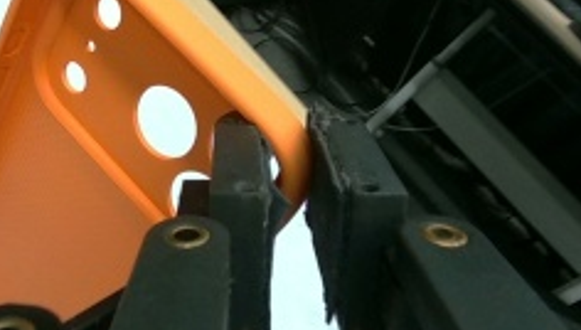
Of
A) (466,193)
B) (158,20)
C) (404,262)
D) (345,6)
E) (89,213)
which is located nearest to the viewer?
(404,262)

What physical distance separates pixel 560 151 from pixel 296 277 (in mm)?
1680

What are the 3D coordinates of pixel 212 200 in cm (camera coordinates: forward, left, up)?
(7.5, 1.1, -0.5)

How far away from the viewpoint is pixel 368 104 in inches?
80.70

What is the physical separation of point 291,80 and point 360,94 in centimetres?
34.0

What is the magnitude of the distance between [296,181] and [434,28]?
5.982 feet

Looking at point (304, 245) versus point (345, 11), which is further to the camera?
point (345, 11)

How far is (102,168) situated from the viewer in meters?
0.129

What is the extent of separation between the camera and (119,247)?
140 millimetres

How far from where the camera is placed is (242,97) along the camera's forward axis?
0.095m

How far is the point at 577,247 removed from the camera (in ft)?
5.467

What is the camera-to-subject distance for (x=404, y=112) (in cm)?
190.4

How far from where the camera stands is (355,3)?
191.2 centimetres

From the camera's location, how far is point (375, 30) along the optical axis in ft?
6.319

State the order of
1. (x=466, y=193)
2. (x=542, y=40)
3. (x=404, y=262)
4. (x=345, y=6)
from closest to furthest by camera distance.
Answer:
(x=404, y=262), (x=542, y=40), (x=345, y=6), (x=466, y=193)

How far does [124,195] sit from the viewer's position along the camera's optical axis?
13.0 centimetres

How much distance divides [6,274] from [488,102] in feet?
5.780

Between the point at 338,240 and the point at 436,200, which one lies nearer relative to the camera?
the point at 338,240

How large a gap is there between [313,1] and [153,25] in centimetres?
200.9

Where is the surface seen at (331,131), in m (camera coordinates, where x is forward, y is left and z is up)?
(0.097, -0.007, 0.006)

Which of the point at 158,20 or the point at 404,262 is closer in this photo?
the point at 404,262

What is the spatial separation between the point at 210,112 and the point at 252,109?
1.5 centimetres

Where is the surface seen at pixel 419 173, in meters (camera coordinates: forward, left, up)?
(1.993, -0.461, -0.027)
